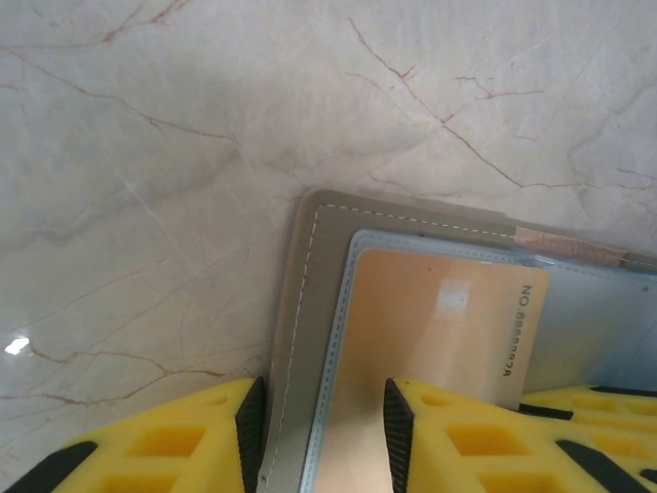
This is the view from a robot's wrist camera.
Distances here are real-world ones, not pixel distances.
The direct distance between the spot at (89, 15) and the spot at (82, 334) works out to 5.6 cm.
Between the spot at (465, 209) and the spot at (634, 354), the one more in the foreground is the spot at (465, 209).
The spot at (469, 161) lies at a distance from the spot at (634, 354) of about 9.6 cm.
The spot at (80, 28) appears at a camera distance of 6.5 cm.
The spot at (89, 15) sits 6.5 cm from the camera.
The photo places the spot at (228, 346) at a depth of 8.8 cm.
